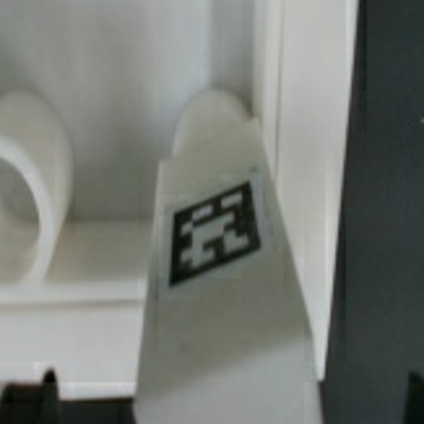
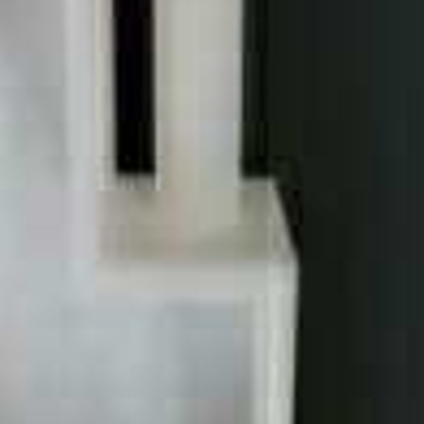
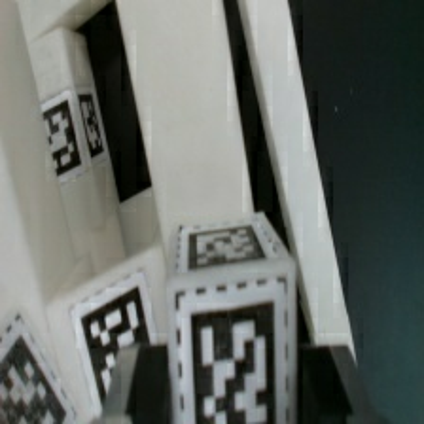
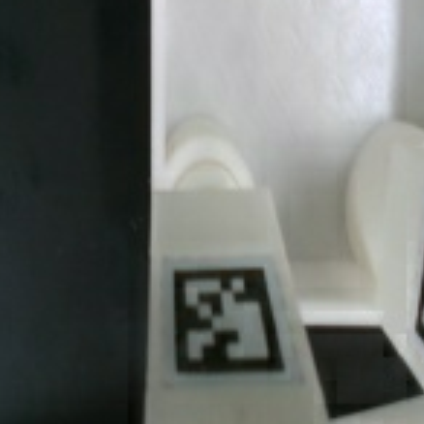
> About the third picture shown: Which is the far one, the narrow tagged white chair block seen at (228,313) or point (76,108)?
Point (76,108)
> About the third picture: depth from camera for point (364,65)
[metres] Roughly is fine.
Approximately 0.20 m
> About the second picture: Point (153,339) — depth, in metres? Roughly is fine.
Approximately 0.13 m
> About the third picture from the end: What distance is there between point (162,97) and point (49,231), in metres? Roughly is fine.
Approximately 0.03 m
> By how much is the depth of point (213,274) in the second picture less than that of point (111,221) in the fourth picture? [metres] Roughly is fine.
0.06 m
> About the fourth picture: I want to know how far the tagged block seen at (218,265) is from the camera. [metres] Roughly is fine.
Approximately 0.10 m
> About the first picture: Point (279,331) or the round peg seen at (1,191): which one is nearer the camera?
Point (279,331)
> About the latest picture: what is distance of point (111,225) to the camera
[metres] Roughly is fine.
Approximately 0.16 m
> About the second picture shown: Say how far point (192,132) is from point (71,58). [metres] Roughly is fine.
Approximately 0.02 m
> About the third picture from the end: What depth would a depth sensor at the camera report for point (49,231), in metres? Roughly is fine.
Approximately 0.13 m
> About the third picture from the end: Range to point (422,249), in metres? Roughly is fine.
Approximately 0.14 m
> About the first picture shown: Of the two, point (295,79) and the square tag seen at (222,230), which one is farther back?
Point (295,79)
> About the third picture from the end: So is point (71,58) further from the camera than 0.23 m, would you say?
No
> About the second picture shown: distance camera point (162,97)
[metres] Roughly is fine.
Approximately 0.11 m
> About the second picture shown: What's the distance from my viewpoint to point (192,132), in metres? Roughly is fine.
Approximately 0.11 m
